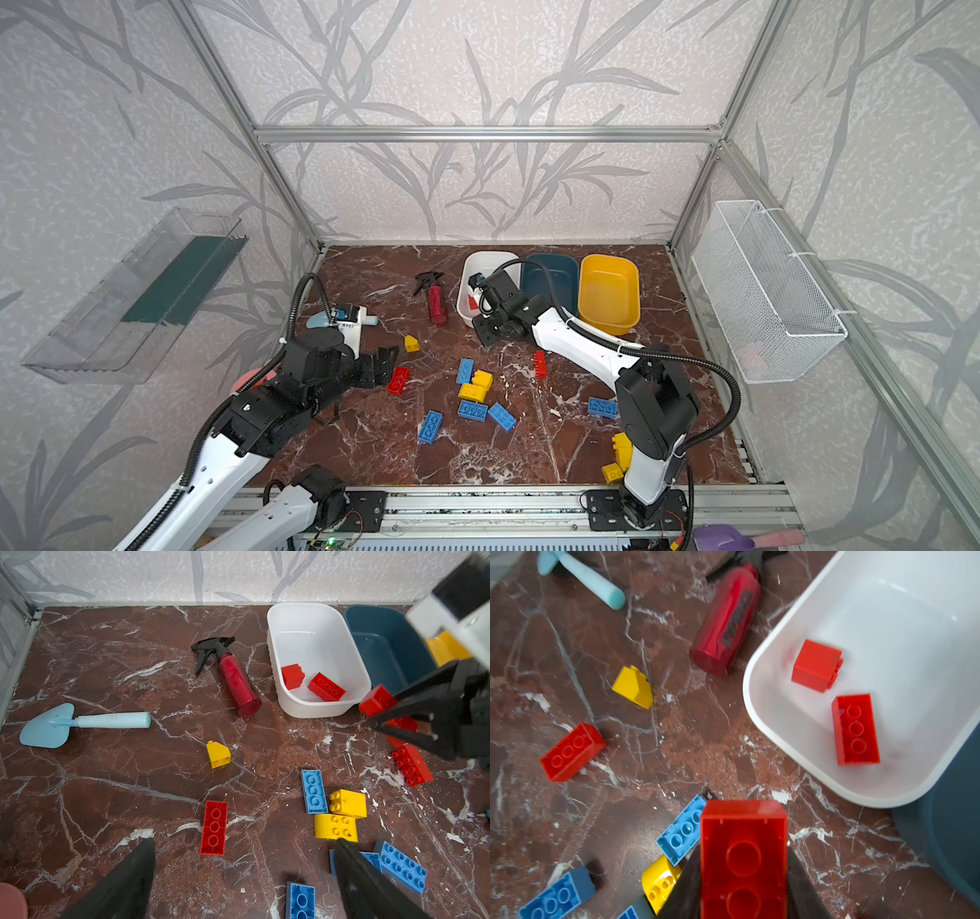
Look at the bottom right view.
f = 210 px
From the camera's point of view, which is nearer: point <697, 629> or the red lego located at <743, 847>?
Looks like the red lego located at <743, 847>.
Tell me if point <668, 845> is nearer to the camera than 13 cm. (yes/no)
No
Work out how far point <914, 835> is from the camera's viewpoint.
Depth: 15.7 cm.
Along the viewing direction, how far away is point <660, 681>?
26.8 cm or so.
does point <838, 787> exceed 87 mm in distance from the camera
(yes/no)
Yes
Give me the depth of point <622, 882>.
The camera is 22.8 cm from point <622, 882>.
